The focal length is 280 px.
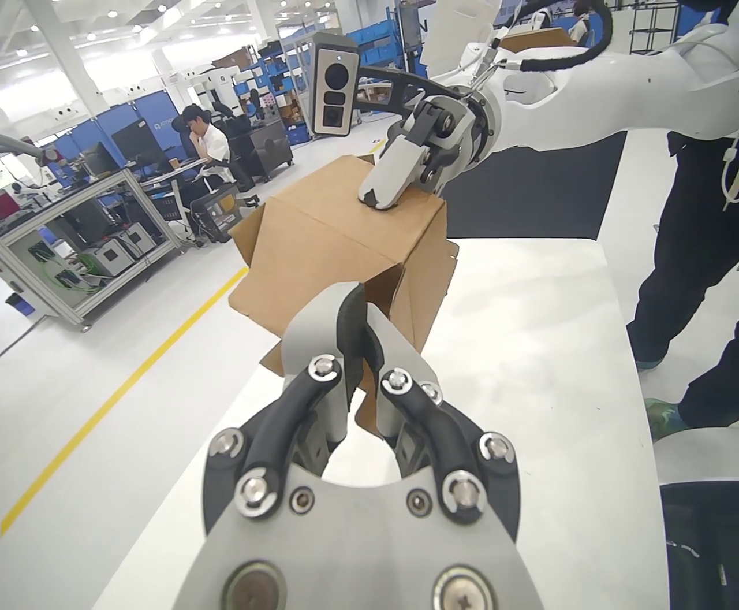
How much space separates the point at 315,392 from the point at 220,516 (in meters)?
0.04

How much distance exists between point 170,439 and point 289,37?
7133 mm

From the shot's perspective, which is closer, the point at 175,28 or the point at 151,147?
the point at 151,147

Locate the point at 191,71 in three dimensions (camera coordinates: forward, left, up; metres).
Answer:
(5.207, 3.425, 4.782)

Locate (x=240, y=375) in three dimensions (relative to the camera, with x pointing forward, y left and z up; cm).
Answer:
(144.9, 63.6, -35.5)

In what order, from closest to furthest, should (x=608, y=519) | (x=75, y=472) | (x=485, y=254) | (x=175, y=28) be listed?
(x=608, y=519), (x=485, y=254), (x=75, y=472), (x=175, y=28)

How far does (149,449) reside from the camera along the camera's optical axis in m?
1.25

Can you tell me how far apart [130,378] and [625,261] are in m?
2.92

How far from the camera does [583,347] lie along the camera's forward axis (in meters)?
0.40

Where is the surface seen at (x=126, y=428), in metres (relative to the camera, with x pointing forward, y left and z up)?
(1.373, 1.229, -0.629)

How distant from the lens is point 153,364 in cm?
169.1

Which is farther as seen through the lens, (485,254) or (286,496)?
(485,254)

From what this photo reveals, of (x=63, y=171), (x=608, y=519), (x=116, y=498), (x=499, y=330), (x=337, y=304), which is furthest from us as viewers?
(x=63, y=171)

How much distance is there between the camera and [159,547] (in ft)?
1.13

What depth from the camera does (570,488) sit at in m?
0.29

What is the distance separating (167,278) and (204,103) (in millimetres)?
2617

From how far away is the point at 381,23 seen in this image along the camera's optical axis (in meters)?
5.26

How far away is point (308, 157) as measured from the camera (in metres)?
4.62

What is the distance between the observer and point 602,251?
0.53 m

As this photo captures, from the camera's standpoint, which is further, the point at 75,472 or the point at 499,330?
the point at 75,472

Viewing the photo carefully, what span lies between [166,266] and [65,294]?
0.85m

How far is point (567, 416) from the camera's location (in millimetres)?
338

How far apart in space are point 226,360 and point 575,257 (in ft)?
5.32
